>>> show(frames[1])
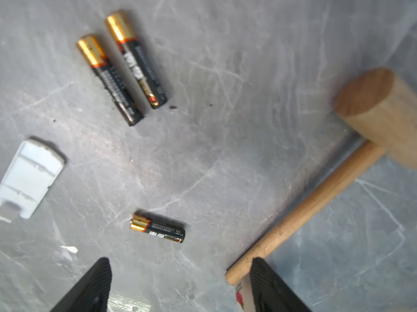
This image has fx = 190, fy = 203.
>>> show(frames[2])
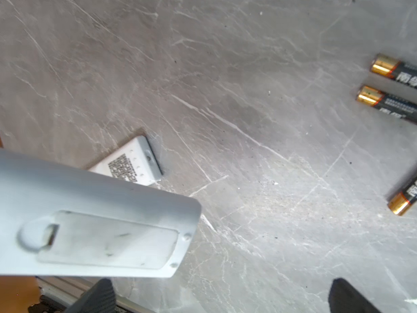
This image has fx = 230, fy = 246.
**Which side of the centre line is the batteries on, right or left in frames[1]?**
left

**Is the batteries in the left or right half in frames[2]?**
right

